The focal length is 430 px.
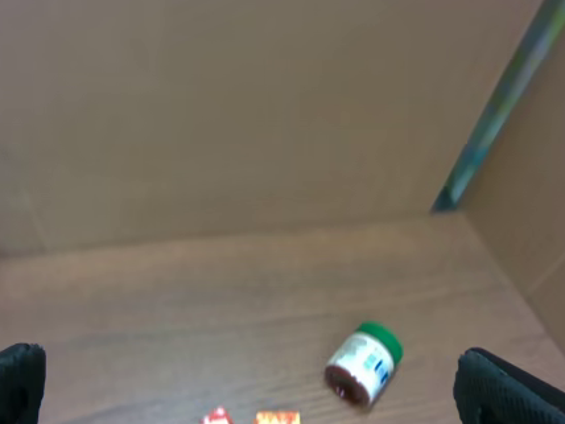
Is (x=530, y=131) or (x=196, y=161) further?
(x=530, y=131)

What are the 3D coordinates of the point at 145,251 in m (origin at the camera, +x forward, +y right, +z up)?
(0.668, -0.218, -0.063)

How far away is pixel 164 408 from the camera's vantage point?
0.508 metres

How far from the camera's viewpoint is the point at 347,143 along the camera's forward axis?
623mm

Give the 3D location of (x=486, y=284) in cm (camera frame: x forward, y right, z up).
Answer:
(69.3, 31.8, -11.4)

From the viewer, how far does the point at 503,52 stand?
1.857ft

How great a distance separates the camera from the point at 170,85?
1.633 ft

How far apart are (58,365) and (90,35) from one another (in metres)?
0.403

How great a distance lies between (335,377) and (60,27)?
503 mm

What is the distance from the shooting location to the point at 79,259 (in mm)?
644

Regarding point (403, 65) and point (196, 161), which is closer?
point (403, 65)

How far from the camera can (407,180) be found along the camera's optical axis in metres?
0.710

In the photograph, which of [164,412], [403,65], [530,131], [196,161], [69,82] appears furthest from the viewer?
[530,131]

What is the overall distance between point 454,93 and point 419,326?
0.330 m

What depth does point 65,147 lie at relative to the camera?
0.526m

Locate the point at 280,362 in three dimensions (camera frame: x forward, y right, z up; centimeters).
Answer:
(56.5, -0.4, -19.8)

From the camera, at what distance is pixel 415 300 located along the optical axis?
0.658 meters

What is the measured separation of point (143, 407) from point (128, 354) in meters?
0.073

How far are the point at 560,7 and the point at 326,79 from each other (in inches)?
11.81

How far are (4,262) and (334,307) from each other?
19.92 inches

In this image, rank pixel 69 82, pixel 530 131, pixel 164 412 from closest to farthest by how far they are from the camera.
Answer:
1. pixel 69 82
2. pixel 164 412
3. pixel 530 131

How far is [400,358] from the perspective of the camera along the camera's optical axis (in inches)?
21.49

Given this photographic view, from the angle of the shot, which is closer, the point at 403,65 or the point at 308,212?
the point at 403,65
